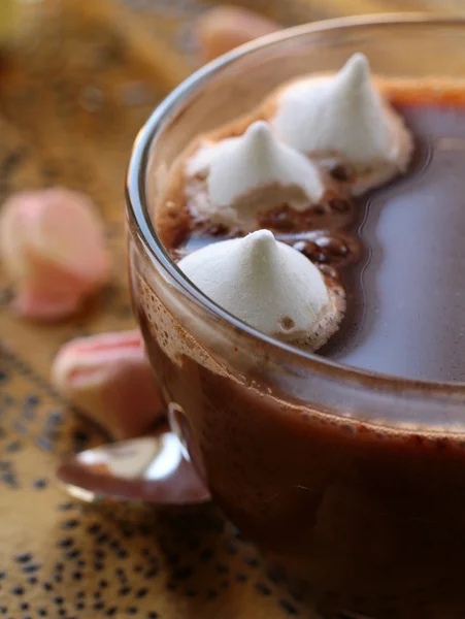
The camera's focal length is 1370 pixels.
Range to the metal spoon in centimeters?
23.6 cm
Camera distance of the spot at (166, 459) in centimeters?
23.8 cm
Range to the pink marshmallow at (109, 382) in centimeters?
24.5 cm
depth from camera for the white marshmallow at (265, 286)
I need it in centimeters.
19.0 cm
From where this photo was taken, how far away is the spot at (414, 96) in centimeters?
24.4 cm
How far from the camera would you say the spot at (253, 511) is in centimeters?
20.4 cm
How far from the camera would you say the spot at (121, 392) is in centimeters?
24.4 cm
